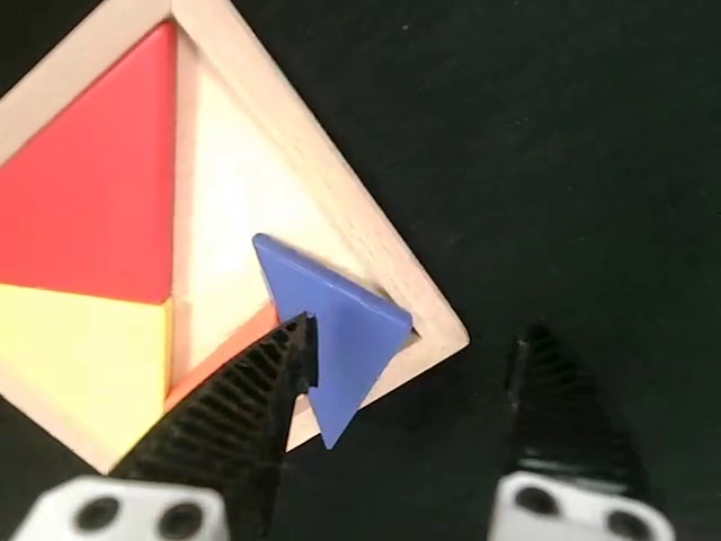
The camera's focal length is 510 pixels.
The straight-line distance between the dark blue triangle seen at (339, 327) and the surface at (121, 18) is 9.5 cm.
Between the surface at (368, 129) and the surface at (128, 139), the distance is 6.1 cm.
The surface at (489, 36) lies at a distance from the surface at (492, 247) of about 5.8 cm.
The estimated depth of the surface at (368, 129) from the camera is 13.7 cm.
